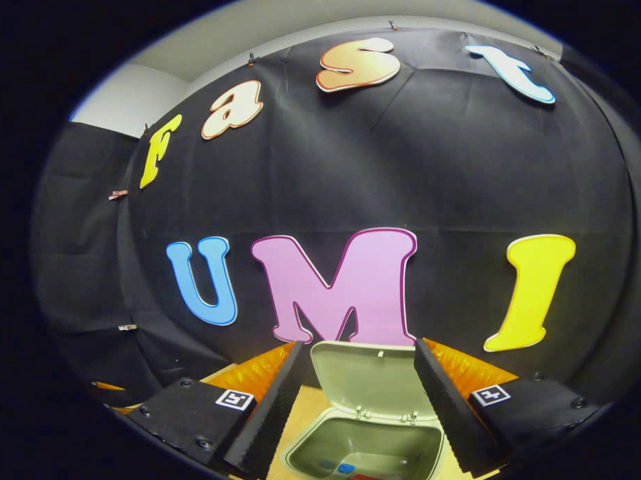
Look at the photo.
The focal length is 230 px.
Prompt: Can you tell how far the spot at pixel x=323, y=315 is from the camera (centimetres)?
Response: 44.0 cm

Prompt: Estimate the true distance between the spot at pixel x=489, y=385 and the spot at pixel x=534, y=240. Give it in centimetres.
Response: 34.0 cm

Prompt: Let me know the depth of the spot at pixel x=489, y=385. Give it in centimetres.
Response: 5.5 cm

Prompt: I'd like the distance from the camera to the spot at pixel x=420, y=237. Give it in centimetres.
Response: 33.9 cm

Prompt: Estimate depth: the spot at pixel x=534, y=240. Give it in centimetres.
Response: 23.8 cm

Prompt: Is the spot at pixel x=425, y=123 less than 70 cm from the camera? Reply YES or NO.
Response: YES

